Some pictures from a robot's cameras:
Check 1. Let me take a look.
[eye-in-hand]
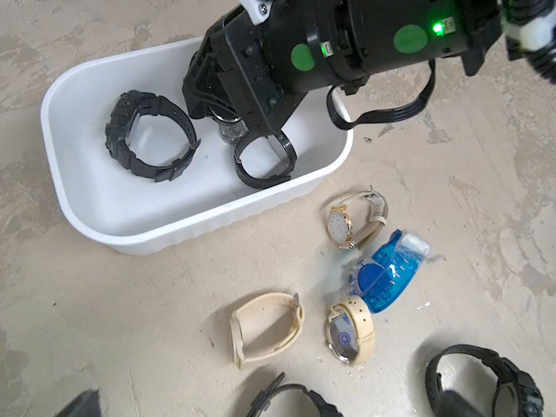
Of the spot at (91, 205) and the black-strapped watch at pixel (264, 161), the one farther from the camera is the black-strapped watch at pixel (264, 161).
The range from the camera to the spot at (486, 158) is 0.398 meters.
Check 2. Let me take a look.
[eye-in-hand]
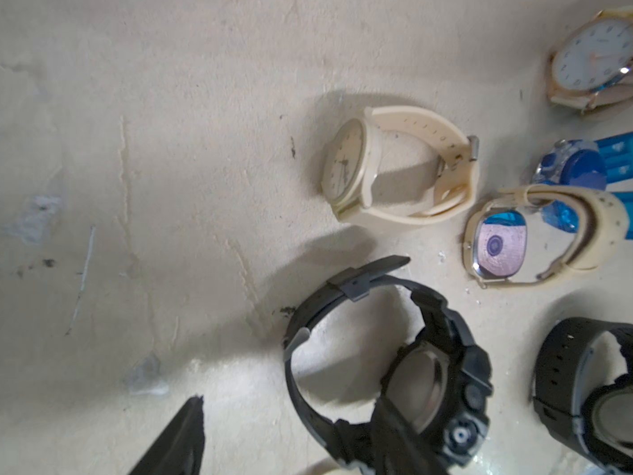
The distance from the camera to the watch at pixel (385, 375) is 0.152 meters.
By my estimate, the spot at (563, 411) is 0.172 meters from the camera.
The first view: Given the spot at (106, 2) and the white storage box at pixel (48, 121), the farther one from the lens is the spot at (106, 2).
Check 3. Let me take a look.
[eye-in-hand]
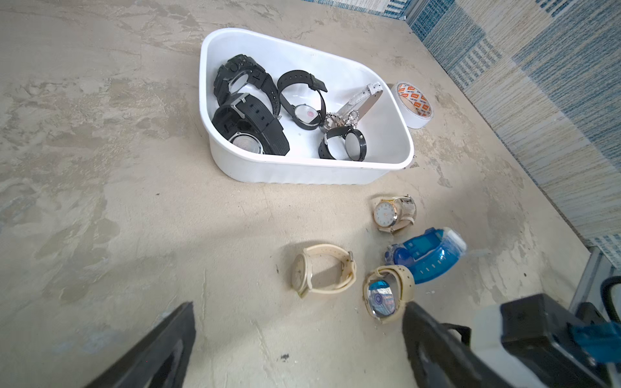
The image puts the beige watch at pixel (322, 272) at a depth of 0.222 meters.
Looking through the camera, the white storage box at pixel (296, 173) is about 0.211 meters away.
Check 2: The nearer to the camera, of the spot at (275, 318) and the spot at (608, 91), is the spot at (275, 318).
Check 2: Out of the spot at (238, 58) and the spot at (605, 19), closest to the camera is the spot at (238, 58).
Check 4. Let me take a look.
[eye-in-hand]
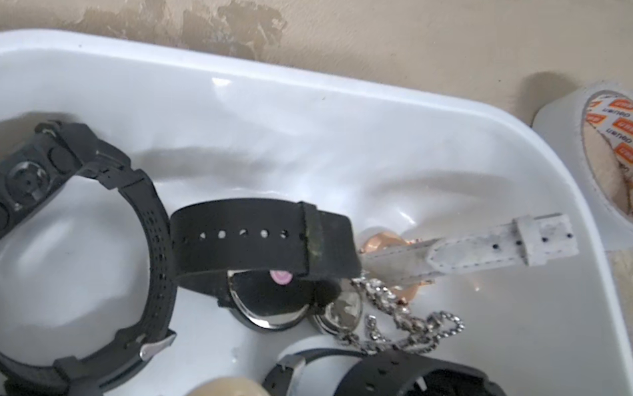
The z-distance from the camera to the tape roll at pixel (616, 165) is 0.357 meters.
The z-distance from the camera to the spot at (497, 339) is 0.223 meters.
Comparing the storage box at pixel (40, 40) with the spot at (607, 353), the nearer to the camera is the storage box at pixel (40, 40).
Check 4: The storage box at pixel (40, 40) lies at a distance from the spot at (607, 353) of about 0.211 meters.
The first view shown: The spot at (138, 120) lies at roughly 0.324 meters from the camera.
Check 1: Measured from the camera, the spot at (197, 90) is 0.284 meters away.
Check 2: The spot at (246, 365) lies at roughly 0.129 meters from the camera.
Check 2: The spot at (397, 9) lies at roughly 0.133 meters from the camera.
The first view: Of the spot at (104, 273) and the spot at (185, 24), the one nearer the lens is the spot at (104, 273).
